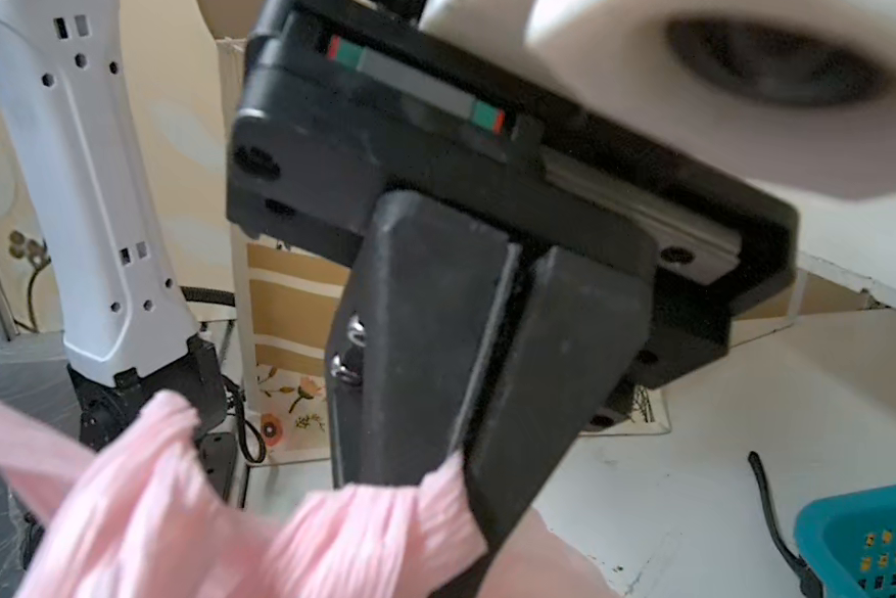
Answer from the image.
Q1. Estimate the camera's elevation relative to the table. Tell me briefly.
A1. It's 35.6cm up.

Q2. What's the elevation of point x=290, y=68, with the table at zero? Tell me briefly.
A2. Its height is 33.9cm.

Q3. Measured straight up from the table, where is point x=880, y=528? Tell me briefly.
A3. Its height is 9.4cm.

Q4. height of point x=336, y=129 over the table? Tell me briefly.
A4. It's 33.2cm up.

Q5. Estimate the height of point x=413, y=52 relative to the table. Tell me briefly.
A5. It's 33.9cm up.

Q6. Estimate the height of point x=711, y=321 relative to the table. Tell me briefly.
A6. Its height is 29.2cm.

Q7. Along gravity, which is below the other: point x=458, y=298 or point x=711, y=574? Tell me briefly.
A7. Point x=711, y=574 is lower.

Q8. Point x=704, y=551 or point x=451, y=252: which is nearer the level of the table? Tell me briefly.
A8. Point x=704, y=551 is lower.

